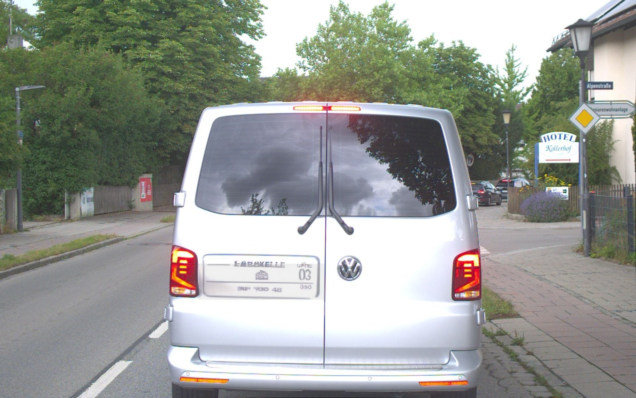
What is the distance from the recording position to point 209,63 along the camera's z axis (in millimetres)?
49753

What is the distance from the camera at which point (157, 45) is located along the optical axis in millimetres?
48279

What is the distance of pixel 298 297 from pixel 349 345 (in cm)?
38

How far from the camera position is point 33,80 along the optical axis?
3665 cm

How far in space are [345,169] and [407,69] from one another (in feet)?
244

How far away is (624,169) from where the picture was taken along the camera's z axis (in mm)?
44378

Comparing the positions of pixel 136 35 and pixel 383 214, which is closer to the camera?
pixel 383 214

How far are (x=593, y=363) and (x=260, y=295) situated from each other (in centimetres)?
416

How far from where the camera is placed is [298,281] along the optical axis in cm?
621

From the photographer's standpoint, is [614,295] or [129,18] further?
[129,18]

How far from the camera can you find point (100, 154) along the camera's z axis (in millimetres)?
37701

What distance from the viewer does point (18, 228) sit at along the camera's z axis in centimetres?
2887

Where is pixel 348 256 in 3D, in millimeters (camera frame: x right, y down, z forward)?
(181, 336, 6213)

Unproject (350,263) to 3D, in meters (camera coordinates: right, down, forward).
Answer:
(0.19, 0.37, 6.16)

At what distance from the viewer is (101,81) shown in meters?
36.6

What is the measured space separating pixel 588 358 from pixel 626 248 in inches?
380

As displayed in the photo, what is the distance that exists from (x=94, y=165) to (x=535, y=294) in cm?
2536

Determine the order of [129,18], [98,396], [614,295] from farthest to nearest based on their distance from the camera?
[129,18] → [614,295] → [98,396]

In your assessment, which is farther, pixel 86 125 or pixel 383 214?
pixel 86 125

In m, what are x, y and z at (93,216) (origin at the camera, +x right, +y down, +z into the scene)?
(-7.45, 0.72, 37.98)

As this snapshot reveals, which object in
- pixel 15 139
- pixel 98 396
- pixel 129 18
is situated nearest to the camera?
pixel 98 396

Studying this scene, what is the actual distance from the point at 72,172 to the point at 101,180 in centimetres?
203

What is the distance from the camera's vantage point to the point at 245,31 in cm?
5317
